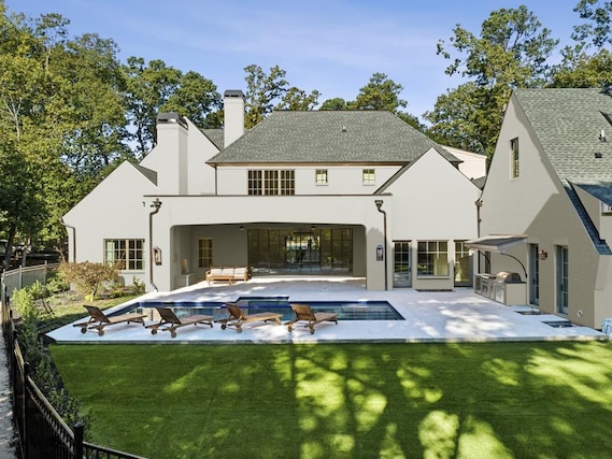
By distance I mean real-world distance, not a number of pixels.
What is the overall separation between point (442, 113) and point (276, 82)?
2152cm

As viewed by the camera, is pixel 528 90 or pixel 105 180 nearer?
pixel 528 90

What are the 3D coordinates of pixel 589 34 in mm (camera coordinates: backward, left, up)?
(-40835, -26444, 18130)

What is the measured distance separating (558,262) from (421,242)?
25.8ft

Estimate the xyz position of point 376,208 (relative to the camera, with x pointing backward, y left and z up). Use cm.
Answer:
(-2228, -357, 108)

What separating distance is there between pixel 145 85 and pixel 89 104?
517 inches

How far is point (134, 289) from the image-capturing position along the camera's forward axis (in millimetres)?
22302

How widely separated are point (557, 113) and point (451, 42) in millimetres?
28427

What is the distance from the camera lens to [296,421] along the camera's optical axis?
7.36 metres

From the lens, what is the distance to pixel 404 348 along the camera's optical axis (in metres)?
11.6

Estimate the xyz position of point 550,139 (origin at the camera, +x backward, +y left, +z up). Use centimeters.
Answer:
(-1647, -915, 339)

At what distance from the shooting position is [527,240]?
17.5 m

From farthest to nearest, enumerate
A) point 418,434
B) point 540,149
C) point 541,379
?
point 540,149 > point 541,379 > point 418,434

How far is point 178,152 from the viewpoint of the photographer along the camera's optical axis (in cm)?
2522

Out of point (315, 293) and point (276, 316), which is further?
point (315, 293)

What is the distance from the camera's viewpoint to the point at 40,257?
144 feet

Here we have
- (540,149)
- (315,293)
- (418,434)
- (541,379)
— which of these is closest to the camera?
(418,434)

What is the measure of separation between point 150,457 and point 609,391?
27.3 ft

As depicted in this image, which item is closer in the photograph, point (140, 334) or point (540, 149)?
point (140, 334)

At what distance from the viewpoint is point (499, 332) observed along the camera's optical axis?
12.9 m

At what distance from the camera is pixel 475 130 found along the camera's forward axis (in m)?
44.5

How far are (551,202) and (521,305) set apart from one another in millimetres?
4361

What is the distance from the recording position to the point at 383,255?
22049 millimetres
